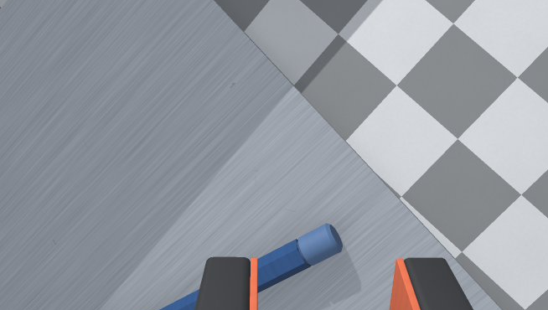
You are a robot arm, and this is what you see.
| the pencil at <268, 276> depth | 196 mm |
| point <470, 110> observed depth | 187 mm |
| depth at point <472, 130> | 188 mm |
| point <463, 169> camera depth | 189 mm |
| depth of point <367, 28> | 193 mm |
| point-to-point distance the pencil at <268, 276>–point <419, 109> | 74 mm |
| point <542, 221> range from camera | 185 mm |
